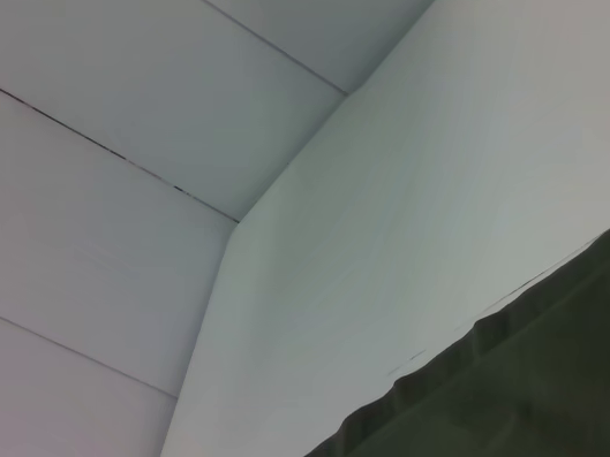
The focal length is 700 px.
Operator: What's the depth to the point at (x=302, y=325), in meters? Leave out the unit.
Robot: 0.77
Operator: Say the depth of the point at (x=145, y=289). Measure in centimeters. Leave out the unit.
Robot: 117
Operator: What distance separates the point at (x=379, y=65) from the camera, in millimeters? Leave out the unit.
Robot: 1042
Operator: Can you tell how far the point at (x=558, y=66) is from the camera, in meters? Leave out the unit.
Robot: 0.56
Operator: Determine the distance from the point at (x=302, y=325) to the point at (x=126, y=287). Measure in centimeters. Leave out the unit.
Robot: 48
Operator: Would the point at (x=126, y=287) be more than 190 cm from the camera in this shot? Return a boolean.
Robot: False
